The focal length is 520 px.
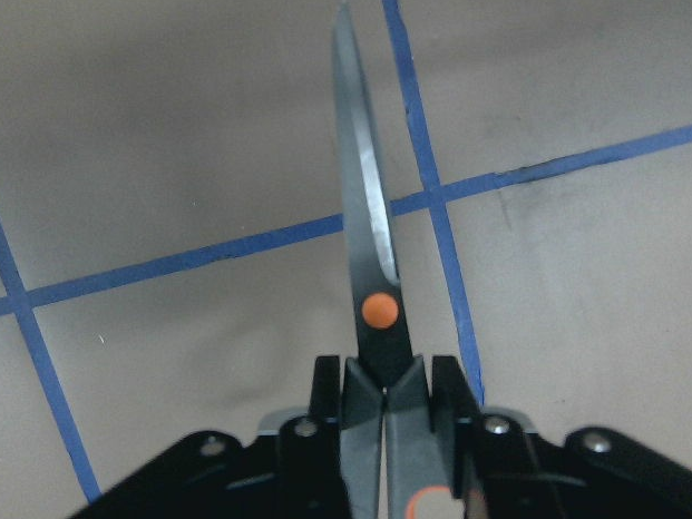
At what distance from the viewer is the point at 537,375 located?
320 mm

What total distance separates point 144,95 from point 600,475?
0.268 metres

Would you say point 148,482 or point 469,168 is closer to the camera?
point 148,482

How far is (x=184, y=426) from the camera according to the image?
1.000 feet

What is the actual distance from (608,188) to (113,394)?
0.312m

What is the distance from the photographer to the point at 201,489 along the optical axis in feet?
0.319

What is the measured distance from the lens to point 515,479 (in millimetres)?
85

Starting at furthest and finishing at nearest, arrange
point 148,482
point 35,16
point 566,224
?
1. point 566,224
2. point 35,16
3. point 148,482

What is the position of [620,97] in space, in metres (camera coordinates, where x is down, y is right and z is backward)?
(-0.094, 0.158, -0.298)

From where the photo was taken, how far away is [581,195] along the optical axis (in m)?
0.305

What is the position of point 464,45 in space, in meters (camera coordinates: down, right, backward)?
(-0.118, 0.065, -0.286)

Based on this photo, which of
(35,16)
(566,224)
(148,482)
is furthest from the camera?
(566,224)

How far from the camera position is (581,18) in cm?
28.9

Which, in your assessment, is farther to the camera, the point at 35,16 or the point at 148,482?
the point at 35,16

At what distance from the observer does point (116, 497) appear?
0.091 m

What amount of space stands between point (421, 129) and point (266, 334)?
0.146 metres

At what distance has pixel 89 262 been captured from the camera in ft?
0.939

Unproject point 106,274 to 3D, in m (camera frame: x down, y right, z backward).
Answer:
(0.008, -0.132, -0.287)

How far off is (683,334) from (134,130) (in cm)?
34.8

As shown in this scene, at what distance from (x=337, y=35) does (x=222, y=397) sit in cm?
22.2

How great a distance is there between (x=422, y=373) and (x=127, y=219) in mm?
204

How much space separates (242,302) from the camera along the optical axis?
297 mm

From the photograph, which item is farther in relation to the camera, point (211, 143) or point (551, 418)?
point (551, 418)
